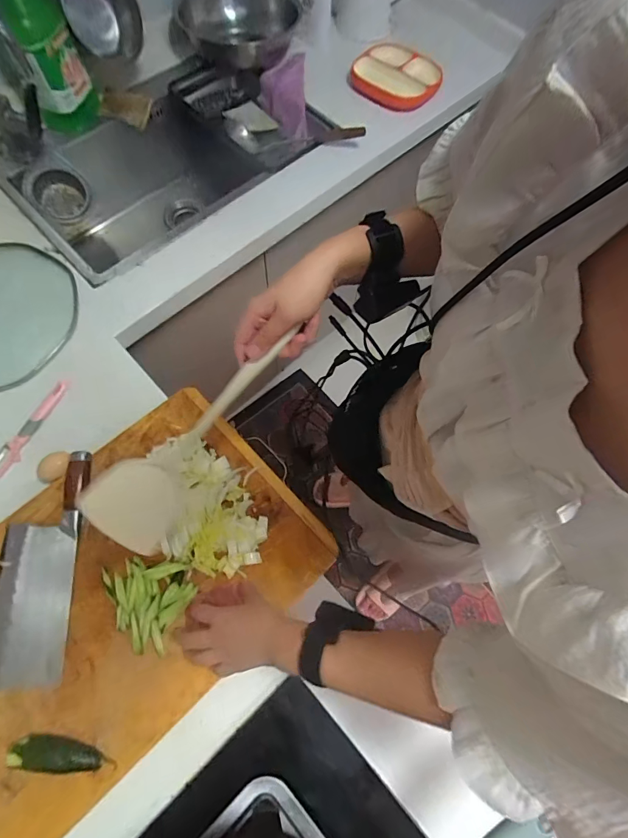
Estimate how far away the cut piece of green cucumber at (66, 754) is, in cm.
47.6
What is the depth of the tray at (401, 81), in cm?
92.0
